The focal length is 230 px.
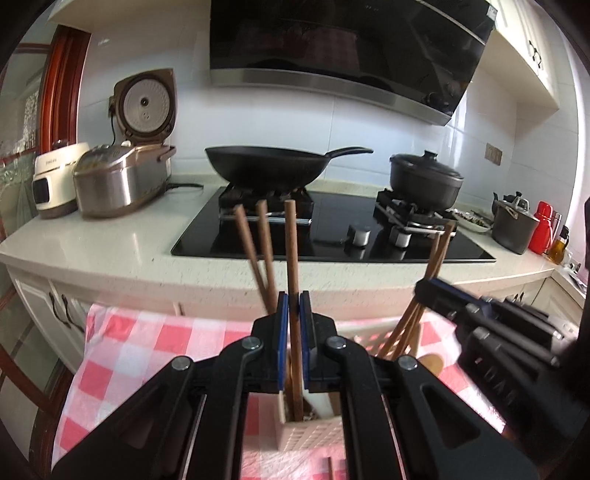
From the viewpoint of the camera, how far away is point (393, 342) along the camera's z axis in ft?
0.638

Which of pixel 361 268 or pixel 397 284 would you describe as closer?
pixel 397 284

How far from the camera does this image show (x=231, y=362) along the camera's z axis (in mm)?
69

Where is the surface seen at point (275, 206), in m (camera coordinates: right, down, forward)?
(-0.042, -0.083, 0.512)

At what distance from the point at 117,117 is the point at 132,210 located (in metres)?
0.427

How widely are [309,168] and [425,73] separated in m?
0.601

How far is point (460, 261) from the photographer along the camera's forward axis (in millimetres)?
442

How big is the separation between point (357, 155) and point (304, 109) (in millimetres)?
276

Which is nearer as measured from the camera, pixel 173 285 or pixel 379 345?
pixel 379 345

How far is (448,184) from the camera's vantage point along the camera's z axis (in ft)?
1.602

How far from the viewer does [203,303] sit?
31.5cm

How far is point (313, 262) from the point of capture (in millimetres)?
386

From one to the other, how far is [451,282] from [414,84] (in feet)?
2.204

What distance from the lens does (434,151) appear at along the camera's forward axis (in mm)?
838

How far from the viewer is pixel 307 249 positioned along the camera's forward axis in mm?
419

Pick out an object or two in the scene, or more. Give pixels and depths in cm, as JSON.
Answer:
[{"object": "white slotted plastic holder", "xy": [313, 430], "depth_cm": 12.9}, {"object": "checked cloth", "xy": [122, 343], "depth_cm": 26.8}]

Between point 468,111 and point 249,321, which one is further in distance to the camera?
point 468,111

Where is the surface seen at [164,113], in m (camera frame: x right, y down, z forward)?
(-0.441, -0.437, 0.590)
